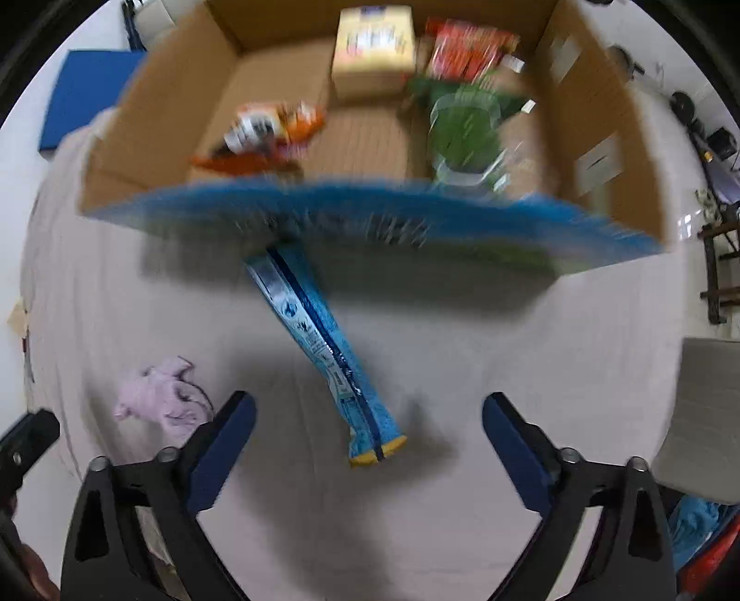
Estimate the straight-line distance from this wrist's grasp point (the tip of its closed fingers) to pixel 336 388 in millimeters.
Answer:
47

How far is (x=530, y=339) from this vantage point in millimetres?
168

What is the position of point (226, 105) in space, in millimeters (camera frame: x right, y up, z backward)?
(-136, 198, -193)

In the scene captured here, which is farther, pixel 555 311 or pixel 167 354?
pixel 167 354

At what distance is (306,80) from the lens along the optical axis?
0.608 ft

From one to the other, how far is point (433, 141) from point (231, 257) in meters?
0.157

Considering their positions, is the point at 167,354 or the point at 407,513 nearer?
the point at 407,513

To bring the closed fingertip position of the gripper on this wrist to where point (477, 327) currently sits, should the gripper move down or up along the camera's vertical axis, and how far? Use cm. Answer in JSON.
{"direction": "up", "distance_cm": 2.7}

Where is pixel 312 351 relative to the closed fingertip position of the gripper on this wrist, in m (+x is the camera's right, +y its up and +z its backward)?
(-0.036, 0.012, -0.046)

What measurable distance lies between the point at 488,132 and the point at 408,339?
132mm

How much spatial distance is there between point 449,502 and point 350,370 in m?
0.127

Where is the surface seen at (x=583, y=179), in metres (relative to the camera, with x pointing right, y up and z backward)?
(0.135, 0.083, -0.126)

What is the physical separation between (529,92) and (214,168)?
267mm

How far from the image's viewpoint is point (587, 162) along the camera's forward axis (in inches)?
4.67

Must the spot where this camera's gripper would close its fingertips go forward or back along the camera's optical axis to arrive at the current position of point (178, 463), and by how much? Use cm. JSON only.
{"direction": "back", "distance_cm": 6.9}

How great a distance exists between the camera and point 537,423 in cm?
16.5

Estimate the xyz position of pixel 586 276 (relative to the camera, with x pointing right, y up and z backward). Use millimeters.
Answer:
(159, 26, -163)

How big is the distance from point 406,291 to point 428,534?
18.9cm

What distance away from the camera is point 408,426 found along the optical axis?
17.6 centimetres

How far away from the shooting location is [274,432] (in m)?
0.186

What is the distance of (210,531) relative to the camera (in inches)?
7.53

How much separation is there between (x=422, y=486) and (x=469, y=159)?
207mm

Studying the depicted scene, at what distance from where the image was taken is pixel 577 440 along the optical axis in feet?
0.526

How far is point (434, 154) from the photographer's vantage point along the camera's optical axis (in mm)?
128
